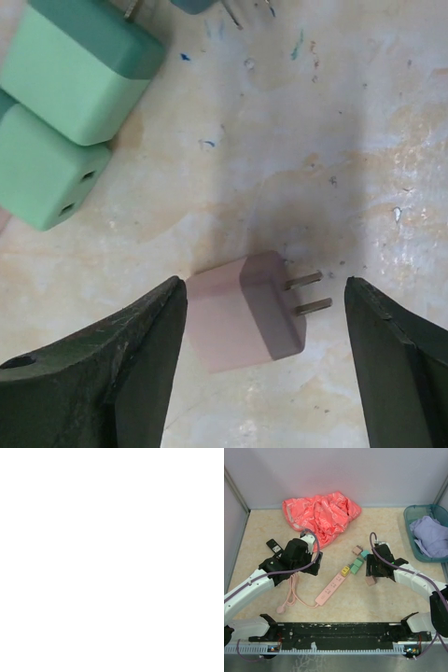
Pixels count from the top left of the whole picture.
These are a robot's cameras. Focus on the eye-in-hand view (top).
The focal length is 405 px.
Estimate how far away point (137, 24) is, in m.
0.14
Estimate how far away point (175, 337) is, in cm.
13.2
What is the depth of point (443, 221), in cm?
16.9
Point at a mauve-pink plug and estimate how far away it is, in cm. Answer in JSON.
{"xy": [246, 313], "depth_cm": 15.9}
